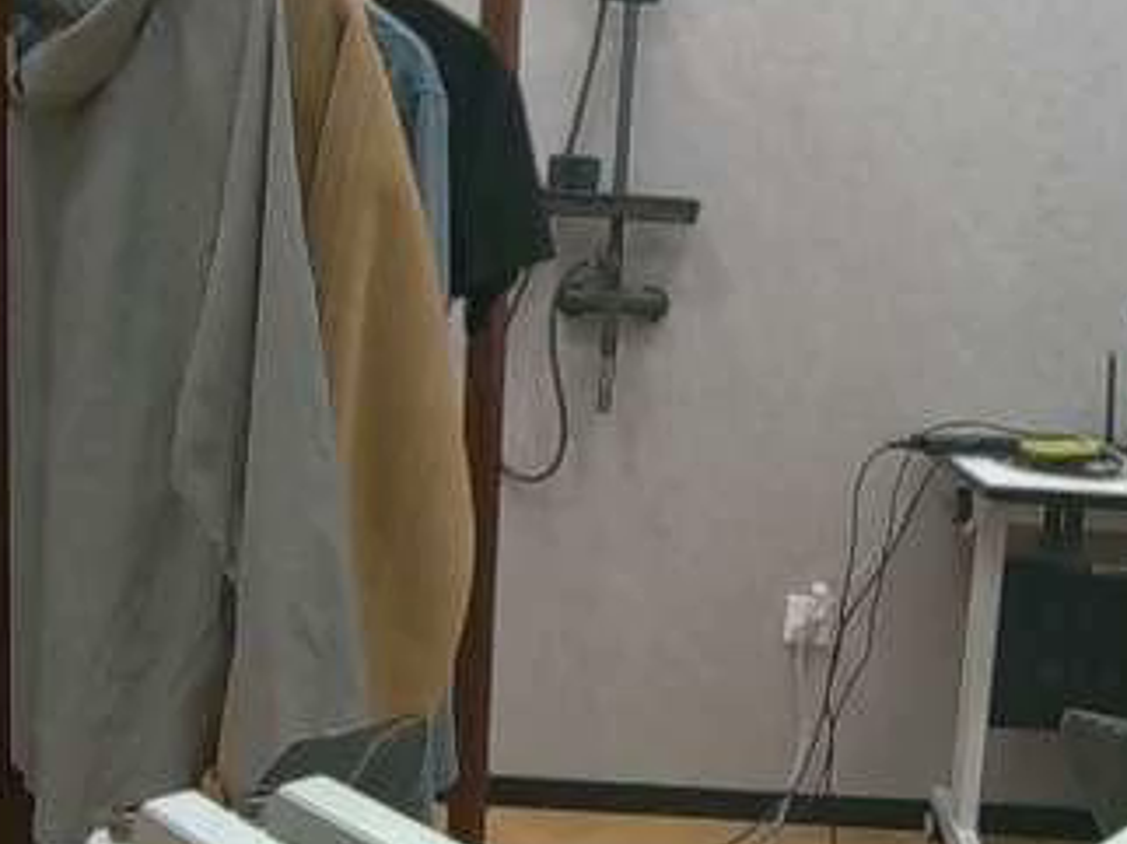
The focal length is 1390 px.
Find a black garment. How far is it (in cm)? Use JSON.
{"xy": [498, 215], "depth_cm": 115.4}
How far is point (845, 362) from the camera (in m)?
2.486
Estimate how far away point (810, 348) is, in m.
2.481
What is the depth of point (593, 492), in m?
2.505
